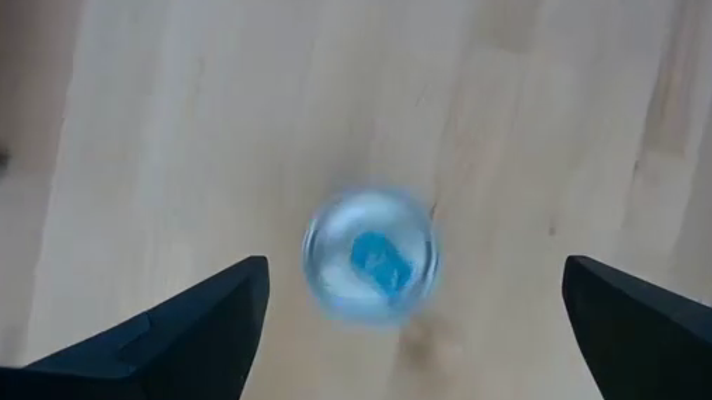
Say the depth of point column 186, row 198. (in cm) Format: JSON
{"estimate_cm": 28.9}
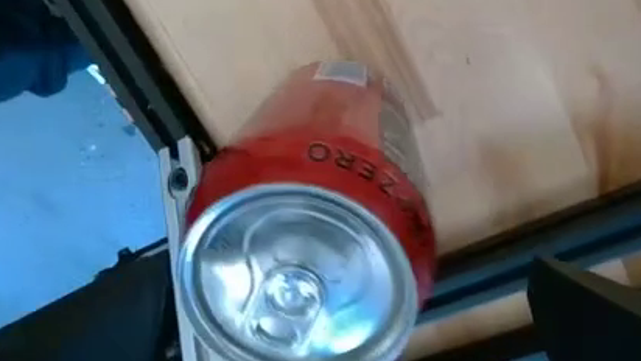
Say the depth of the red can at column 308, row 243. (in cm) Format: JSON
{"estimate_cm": 11.1}
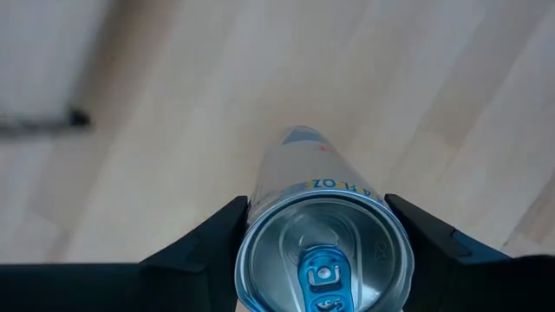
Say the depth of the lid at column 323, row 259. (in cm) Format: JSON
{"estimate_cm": 7.7}
